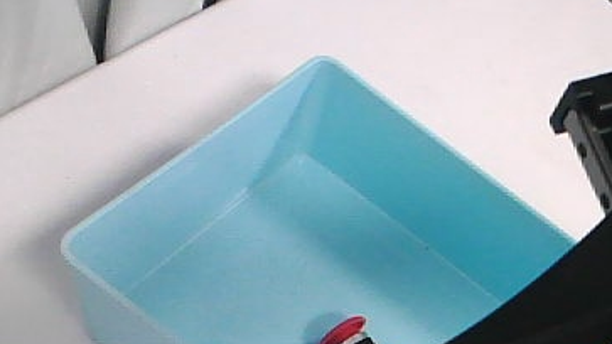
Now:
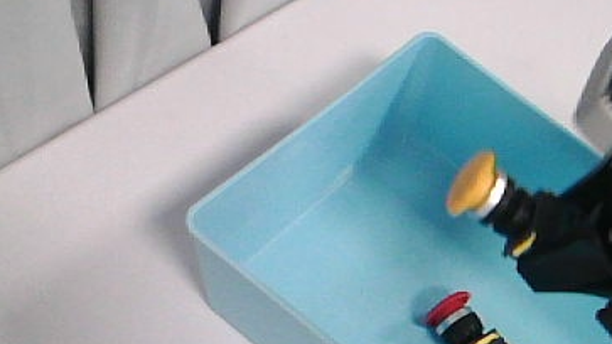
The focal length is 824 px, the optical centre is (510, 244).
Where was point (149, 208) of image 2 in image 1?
[23, 233]
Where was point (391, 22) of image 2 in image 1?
[287, 44]
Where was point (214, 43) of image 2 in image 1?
[100, 61]
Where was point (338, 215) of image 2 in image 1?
[228, 239]
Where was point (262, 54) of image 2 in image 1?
[149, 74]
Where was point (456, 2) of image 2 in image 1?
[354, 26]
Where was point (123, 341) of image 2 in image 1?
out of view
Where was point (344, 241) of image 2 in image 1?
[235, 267]
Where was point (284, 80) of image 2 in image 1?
[172, 100]
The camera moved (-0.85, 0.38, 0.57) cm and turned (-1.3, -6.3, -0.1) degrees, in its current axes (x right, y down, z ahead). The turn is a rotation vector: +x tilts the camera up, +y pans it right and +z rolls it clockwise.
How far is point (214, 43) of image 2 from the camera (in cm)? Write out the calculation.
Match in image 1: (100, 61)
Lens distortion: small
Corrected for the turn = (100, 61) rotated by (1.3, 6.3, 0.1) degrees = (206, 50)
Disparity in x = 206 - 214 = -8 px, too small to triangulate
Estimated depth: about 67.1 cm
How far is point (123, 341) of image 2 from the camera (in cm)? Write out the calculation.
Match in image 1: out of view, so can't triangulate
Estimated depth: about 51.3 cm
